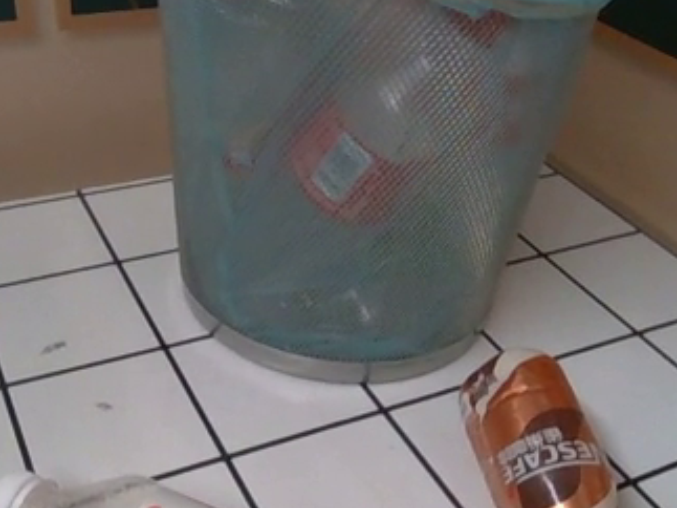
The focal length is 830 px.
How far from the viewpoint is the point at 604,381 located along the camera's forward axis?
20.82 inches

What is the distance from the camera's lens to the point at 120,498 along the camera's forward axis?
335 mm

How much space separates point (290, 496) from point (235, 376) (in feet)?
0.31

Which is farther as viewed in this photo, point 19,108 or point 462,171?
point 19,108

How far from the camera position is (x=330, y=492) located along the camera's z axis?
0.43 m

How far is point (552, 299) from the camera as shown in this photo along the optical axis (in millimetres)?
598

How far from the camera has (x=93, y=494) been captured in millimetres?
370

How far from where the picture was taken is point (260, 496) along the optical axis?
1.373ft

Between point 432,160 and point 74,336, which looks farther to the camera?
point 74,336

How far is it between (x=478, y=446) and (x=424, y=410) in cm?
6.4

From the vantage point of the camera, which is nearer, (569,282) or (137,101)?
(569,282)

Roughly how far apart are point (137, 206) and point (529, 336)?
308mm

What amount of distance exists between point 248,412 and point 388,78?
8.17 inches

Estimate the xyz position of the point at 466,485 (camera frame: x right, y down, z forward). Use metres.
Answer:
(0.069, 0.125, 0.442)

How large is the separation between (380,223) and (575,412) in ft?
0.44

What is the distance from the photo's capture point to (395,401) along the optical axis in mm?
490

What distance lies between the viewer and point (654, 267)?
2.122 ft

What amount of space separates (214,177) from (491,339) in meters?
0.22

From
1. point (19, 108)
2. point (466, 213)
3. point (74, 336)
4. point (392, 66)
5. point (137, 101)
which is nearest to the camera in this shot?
point (392, 66)

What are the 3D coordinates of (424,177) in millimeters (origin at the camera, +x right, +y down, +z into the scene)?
(40, -35, 404)

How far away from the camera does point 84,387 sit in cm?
47.0

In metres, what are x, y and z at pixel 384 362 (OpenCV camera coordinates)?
(0.026, 0.063, 0.480)

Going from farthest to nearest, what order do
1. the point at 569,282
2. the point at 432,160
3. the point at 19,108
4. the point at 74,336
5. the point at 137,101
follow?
the point at 137,101 > the point at 19,108 > the point at 569,282 > the point at 74,336 > the point at 432,160
